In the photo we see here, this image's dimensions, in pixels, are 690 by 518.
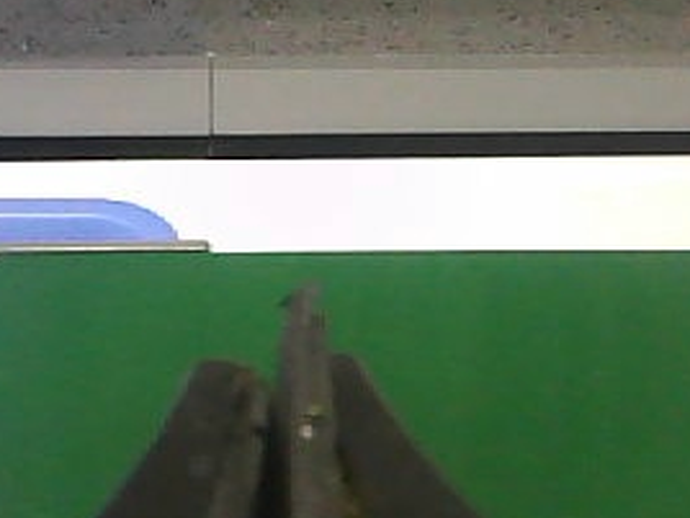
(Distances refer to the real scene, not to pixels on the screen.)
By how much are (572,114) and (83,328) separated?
29.4 cm

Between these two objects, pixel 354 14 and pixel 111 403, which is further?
pixel 354 14

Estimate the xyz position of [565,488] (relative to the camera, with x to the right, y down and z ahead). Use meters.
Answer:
(0.058, 0.060, 0.347)

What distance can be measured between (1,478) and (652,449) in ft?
0.584

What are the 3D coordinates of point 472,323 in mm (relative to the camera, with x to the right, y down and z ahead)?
(40, 20, 402)

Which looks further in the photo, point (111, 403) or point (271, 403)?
point (111, 403)

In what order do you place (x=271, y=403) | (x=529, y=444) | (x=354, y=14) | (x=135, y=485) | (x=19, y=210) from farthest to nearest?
1. (x=354, y=14)
2. (x=19, y=210)
3. (x=529, y=444)
4. (x=271, y=403)
5. (x=135, y=485)

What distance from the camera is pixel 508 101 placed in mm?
593

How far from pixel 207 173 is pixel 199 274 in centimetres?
17.8

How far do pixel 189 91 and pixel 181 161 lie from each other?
0.035 m

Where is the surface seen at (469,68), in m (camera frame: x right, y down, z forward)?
(0.058, -0.088, 0.580)

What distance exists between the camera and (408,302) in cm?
41.0

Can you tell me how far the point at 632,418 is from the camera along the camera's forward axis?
370 millimetres

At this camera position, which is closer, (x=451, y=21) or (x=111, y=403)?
(x=111, y=403)

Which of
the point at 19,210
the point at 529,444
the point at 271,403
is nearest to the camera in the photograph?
the point at 271,403

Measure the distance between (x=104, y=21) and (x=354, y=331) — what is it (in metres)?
0.228

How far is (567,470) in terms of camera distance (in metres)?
0.352

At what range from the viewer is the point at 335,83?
1.908 ft

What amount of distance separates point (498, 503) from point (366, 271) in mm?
105

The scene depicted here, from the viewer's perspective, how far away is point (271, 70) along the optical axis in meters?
0.575

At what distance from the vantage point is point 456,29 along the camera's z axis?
22.17 inches

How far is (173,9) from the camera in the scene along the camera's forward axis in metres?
0.550

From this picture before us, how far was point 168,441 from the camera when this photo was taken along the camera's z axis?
3.93 inches
